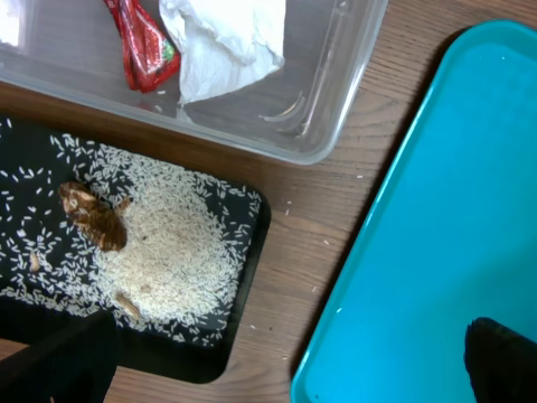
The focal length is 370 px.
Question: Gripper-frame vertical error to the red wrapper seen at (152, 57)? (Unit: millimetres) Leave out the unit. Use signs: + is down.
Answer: -50

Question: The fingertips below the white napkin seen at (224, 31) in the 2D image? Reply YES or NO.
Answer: YES.

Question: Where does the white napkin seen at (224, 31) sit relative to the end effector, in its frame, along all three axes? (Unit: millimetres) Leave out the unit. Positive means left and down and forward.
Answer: (51, -68, 220)

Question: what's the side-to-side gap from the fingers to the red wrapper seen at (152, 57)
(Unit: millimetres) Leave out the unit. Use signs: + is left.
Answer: 108

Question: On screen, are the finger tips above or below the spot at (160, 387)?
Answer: Above.

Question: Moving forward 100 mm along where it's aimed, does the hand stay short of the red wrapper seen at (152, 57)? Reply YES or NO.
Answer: YES.

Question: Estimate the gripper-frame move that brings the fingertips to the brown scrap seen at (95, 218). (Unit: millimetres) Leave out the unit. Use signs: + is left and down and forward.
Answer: (167, 74, 196)

